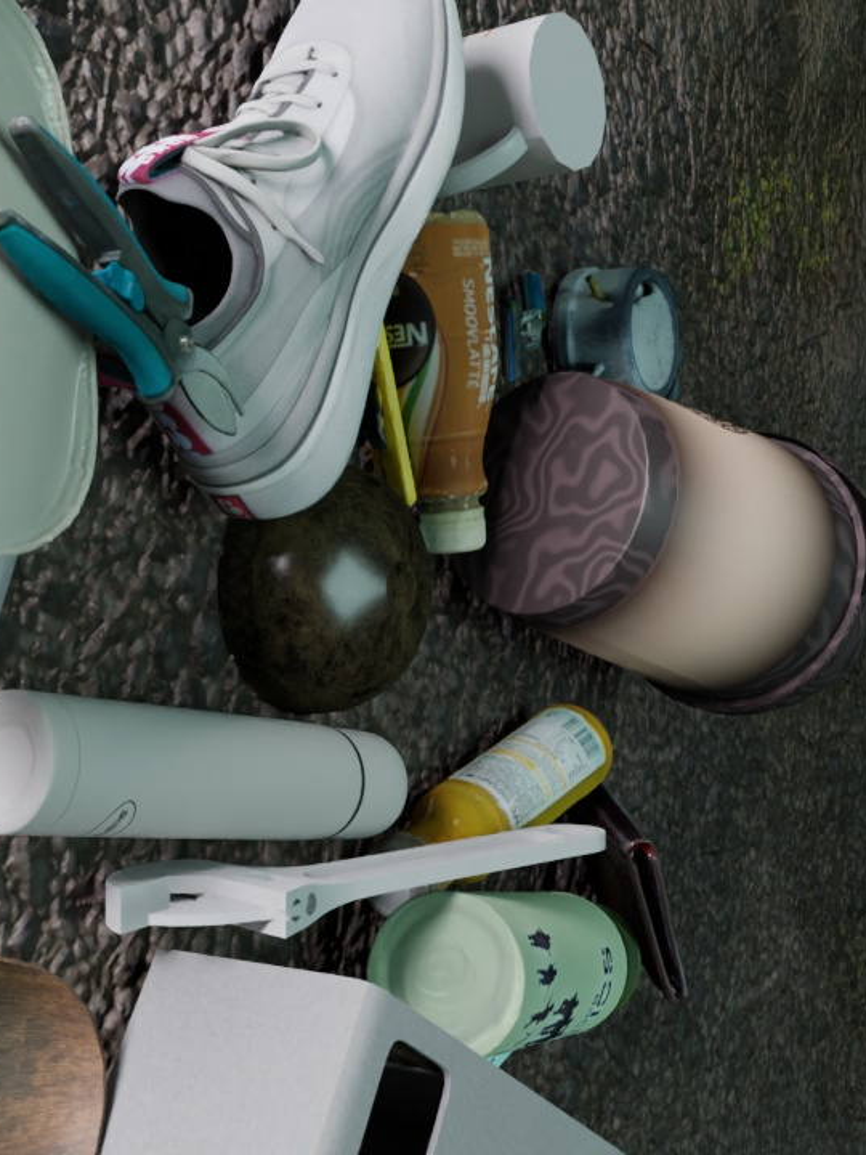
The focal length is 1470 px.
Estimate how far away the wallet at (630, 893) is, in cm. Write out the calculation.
Edge pixels: (589, 793), (683, 996)
True size across the view ≈ 13.1 cm
Size in the image = √((683 − 589)² + (996 − 793)²) = 224 px
Depth = focal length × true size ÷ size in the image = 1470 × 13.1 ÷ 224 = 86.0 cm
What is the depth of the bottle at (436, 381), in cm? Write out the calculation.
Edge pixels: (431, 214), (459, 555)
True size across the view ≈ 17.1 cm
Size in the image = √((459 − 431)² + (555 − 214)²) = 342 px
Depth = focal length × true size ÷ size in the image = 1470 × 17.1 ÷ 342 = 73.5 cm
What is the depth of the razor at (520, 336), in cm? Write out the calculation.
Edge pixels: (523, 273), (526, 380)
True size across the view ≈ 5.8 cm
Size in the image = √((526 − 523)² + (380 − 273)²) = 107 px
Depth = focal length × true size ÷ size in the image = 1470 × 5.8 ÷ 107 = 79.7 cm
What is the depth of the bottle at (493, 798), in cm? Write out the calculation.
Edge pixels: (371, 902), (609, 734)
True size across the view ≈ 15.3 cm
Size in the image = √((609 − 371)² + (902 − 734)²) = 291 px
Depth = focal length × true size ÷ size in the image = 1470 × 15.3 ÷ 291 = 77.3 cm
